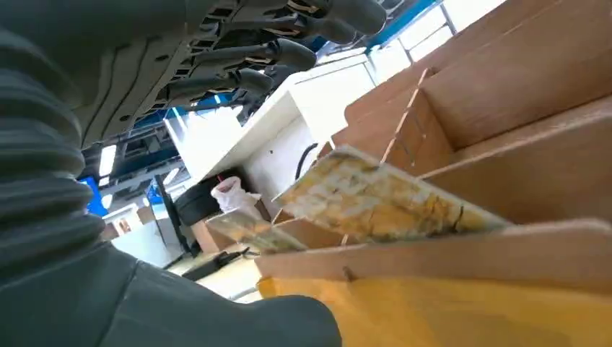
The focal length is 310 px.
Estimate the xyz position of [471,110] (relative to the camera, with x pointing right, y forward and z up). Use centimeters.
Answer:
(10.4, 20.3, 4.5)

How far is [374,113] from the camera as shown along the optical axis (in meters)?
0.259

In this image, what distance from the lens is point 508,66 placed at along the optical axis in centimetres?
18.1

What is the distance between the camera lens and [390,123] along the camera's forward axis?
0.827 feet

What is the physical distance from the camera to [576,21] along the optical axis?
0.156m

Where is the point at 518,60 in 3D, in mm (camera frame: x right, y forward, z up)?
(118, 177, 68)

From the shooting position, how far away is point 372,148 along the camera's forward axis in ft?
0.896

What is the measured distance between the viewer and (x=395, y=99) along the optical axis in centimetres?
24.4

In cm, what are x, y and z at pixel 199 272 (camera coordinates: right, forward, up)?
(-28.8, 78.1, -23.4)

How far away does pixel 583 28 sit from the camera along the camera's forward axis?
0.155 metres

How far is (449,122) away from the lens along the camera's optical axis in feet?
0.706

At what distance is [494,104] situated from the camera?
0.636ft

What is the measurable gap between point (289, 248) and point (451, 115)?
14.0cm

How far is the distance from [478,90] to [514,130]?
34mm
